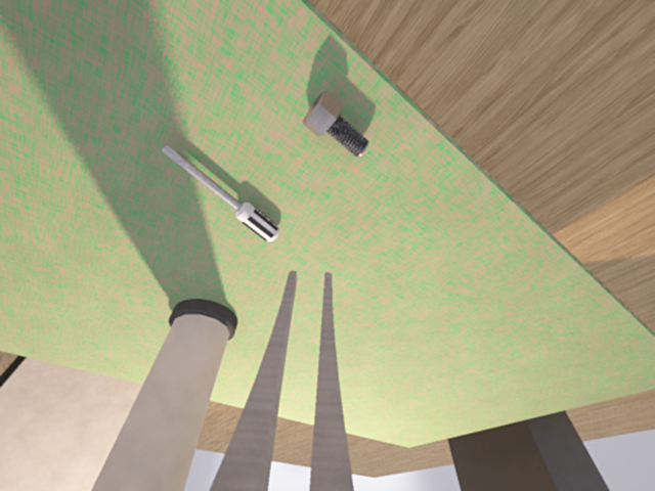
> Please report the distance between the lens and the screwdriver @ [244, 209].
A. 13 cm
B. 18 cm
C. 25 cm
C
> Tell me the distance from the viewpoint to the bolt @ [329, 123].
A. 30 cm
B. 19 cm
B
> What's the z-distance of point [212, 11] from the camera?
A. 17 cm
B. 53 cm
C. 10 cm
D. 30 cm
A
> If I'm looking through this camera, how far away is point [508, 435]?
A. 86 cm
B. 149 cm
A
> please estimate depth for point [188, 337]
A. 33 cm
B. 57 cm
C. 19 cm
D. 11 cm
A
